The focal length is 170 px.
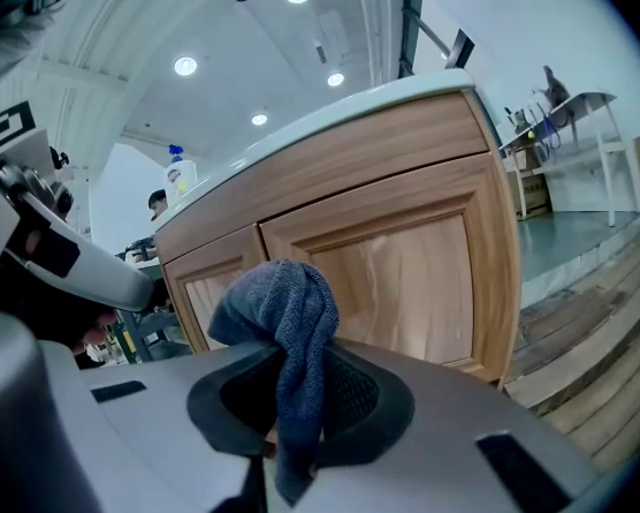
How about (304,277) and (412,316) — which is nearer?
(304,277)

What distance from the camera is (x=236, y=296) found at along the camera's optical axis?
9.7 centimetres

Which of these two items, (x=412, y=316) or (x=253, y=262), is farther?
(x=253, y=262)

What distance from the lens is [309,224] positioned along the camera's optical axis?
188 mm

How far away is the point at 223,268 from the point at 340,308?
17.7 centimetres

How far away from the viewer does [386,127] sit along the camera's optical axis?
0.484 feet

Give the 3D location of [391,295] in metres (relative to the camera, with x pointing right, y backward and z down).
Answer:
(0.080, -0.184, 0.043)

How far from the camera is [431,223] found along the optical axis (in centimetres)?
15.9

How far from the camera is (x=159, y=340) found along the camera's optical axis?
997 mm

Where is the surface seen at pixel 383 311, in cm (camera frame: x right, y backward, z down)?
(7.4, -19.0, 6.3)

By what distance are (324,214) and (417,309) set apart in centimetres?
14.7

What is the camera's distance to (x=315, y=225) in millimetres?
186

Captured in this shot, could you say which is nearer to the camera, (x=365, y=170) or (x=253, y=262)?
(x=365, y=170)

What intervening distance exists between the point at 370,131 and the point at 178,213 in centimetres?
31.9

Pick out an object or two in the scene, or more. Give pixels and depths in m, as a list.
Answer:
- bunched dark blue cloth (287, 321): 0.088 m

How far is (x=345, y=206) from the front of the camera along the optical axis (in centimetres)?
17.4

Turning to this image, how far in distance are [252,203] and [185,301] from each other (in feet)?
0.84

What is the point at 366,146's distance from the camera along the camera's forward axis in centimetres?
15.7
